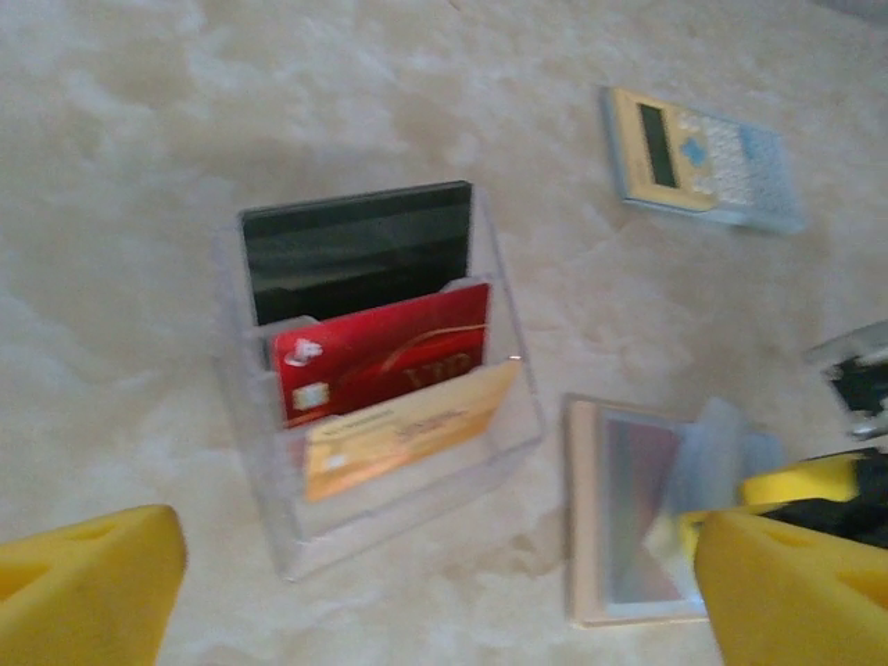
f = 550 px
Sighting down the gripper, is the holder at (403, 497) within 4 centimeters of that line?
no
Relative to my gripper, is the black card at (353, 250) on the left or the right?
Left.
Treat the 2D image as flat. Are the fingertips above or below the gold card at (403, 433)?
In the 2D image, the fingertips are below the gold card at (403, 433).
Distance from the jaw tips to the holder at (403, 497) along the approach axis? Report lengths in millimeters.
Around 108 millimeters forward.
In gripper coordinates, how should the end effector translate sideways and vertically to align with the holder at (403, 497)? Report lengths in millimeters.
Aligning the claw with the holder at (403, 497) in gripper coordinates takes 15 millimeters to the left and 90 millimeters down.
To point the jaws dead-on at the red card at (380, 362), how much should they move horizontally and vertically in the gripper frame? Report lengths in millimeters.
You'd move 21 millimeters to the left and 23 millimeters down.
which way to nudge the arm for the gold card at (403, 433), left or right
It's left for the gold card at (403, 433).
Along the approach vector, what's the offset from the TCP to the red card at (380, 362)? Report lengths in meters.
About 0.104 meters.
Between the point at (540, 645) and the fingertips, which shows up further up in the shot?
The fingertips are further up in the shot.
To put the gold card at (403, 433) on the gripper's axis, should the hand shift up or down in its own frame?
You'd move down.
